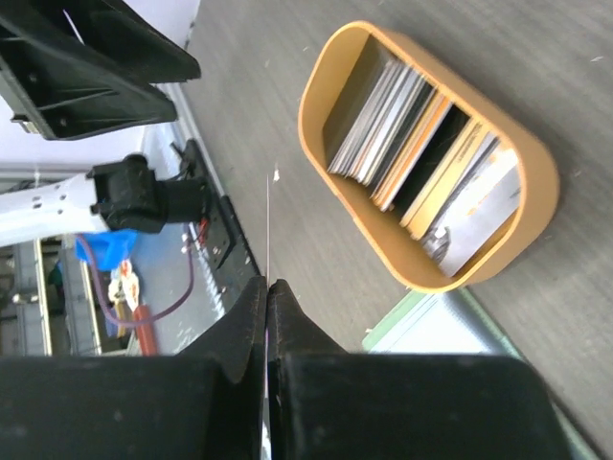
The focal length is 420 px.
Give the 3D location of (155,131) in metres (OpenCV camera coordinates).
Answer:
(-0.284, -0.185, 0.760)

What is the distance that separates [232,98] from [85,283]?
389.6 cm

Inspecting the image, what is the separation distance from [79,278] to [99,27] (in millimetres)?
4136

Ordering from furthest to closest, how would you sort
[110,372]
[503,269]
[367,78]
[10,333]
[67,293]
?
[67,293], [10,333], [367,78], [503,269], [110,372]

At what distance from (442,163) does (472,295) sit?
0.278 ft

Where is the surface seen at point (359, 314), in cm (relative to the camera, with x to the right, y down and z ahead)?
(4.4, 7.1, 35.0)

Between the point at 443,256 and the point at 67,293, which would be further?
the point at 67,293

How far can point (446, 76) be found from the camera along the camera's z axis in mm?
243

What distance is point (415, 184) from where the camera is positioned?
277 millimetres

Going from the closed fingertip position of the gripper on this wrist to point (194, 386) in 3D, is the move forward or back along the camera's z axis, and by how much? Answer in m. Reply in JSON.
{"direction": "back", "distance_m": 0.115}

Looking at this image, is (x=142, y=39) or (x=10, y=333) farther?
(x=10, y=333)

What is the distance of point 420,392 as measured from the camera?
32 millimetres

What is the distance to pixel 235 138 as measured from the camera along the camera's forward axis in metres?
0.513

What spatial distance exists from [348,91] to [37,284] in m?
4.214

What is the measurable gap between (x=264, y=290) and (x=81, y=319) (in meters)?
4.060

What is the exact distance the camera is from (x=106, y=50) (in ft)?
0.850

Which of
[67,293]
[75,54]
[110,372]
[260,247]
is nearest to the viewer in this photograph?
[110,372]

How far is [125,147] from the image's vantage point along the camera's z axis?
2.708ft

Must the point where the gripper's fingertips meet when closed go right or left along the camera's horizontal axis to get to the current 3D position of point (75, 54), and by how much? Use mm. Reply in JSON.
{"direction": "left", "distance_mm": 107}

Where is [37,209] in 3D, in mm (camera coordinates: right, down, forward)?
(-313, -24, 458)

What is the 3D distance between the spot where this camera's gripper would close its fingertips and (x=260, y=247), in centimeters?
33.2

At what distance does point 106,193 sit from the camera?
484mm

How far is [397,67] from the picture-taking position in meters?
0.255

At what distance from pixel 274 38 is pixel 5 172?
62.6 centimetres

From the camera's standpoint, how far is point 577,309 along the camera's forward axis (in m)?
0.220

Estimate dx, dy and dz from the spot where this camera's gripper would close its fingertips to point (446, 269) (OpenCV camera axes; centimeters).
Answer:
(10.2, 0.5, 11.8)

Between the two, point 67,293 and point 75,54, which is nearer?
point 75,54
